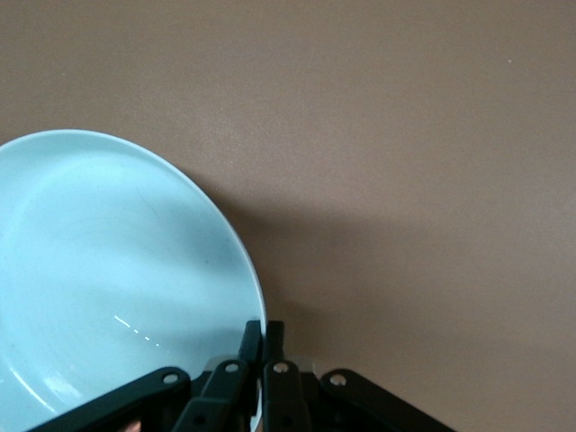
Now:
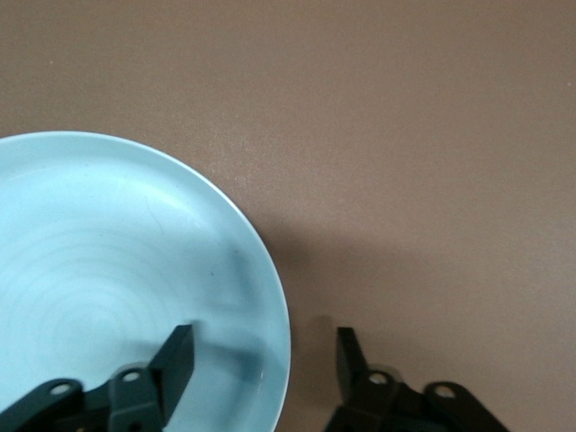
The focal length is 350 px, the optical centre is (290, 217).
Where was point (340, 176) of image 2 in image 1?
[312, 155]
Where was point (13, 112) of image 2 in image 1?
[37, 119]
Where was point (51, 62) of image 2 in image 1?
[63, 73]
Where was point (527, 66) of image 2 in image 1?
[472, 47]
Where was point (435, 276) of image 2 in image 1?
[396, 234]
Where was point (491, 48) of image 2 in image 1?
[440, 33]
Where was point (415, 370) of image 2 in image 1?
[383, 311]
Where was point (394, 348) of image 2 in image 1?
[365, 295]
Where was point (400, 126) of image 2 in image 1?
[362, 108]
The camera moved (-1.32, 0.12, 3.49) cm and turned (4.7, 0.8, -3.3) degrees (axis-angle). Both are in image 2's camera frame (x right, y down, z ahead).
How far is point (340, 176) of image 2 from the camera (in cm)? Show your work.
Match in image 1: (312, 155)
Lens distortion: small
With the camera's turn undone = (312, 155) rotated by (-4.7, -0.8, 3.3) degrees = (310, 185)
Parallax in x = 310 − 340 = -30 px
Pixels from centre = 310 − 290 = 20 px
Depth = (focal length × move right − pixels from centre × move ahead) ÷ parallax = (350 × (-1.32) − 20 × 3.49) ÷ (-30) = (-462 − 69.8) ÷ (-30) = -531.8 ÷ (-30) = 17.7 cm
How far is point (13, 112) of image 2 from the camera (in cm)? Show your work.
Match in image 1: (37, 119)
Lens distortion: small
With the camera's turn undone = (37, 119) rotated by (-4.7, -0.8, 3.3) degrees = (40, 134)
Parallax in x = 40 − 13 = 27 px
Pixels from centre = 40 − 290 = -250 px
Depth = (focal length × move right − pixels from centre × move ahead) ÷ parallax = (350 × (-1.32) − (-250) × 3.49) ÷ 27 = (-462 − (-872.5)) ÷ 27 = 410.5 ÷ 27 = 15.2 cm
